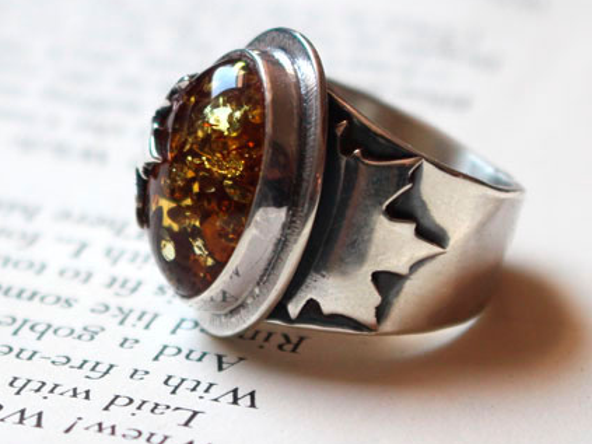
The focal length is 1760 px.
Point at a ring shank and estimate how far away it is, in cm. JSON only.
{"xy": [398, 226], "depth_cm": 12.2}
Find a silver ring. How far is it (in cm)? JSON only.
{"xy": [315, 202], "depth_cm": 11.8}
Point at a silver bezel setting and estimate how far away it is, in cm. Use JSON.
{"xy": [275, 182], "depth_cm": 11.7}
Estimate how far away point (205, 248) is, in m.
0.122
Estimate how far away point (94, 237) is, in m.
0.139
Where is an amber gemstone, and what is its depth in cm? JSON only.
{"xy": [205, 174], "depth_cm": 12.2}
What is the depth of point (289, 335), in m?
0.128
